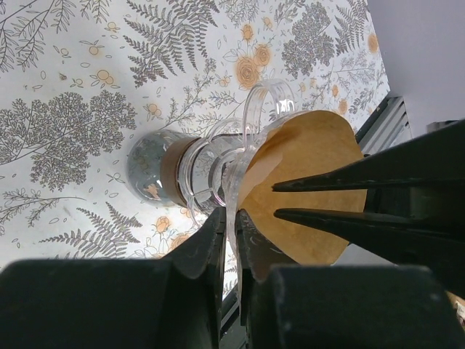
1. How much lateral travel brings the tool tip in line with the brown paper coffee filter seen at <315, 143>? Tell me briefly.
It's 2.2 inches right.
2. depth of the brown paper coffee filter seen at <315, 143>
Tell me briefly.
I'd estimate 7.2 inches.
